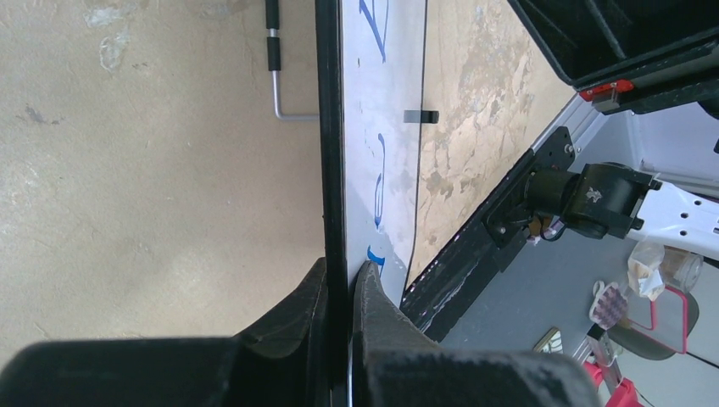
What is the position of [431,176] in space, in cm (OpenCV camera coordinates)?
(7.8, -3.5, 43.3)

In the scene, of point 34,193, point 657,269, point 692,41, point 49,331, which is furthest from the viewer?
point 657,269

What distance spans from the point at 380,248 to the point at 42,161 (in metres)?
0.24

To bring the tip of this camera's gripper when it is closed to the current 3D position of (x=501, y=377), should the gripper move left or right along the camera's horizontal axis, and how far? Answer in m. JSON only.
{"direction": "right", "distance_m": 0.020}

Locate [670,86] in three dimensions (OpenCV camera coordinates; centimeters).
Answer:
(11.6, -4.6, 13.7)

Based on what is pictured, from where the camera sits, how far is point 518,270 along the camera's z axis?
0.58 metres

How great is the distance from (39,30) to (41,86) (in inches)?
1.31

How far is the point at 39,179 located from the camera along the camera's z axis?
0.794 ft

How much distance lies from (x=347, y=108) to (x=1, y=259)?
0.937ft

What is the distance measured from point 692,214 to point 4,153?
1.947 ft

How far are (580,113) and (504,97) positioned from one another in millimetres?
183

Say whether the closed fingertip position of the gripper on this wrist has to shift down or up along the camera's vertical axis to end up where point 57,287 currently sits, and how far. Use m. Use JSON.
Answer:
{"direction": "down", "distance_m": 0.035}

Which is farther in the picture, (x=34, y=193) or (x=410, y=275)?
(x=410, y=275)

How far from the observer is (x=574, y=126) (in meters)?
0.56

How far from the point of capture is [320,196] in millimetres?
360

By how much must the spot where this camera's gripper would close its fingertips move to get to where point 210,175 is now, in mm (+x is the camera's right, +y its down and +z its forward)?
(-120, -50, 151)

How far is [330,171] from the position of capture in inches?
4.03

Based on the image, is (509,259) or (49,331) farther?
(509,259)

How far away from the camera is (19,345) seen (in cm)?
26.2

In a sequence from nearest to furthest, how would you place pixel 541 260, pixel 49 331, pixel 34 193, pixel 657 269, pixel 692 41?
1. pixel 692 41
2. pixel 34 193
3. pixel 49 331
4. pixel 541 260
5. pixel 657 269

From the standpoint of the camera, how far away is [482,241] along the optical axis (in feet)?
1.67

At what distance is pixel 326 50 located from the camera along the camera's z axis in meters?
0.09

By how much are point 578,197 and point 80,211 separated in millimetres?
495

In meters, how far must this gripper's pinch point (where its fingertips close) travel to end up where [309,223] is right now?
0.22

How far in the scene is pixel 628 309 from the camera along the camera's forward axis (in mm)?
1081

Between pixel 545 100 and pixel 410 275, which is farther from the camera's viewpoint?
pixel 545 100

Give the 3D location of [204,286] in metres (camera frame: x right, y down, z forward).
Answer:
(-0.143, 0.071, 0.322)
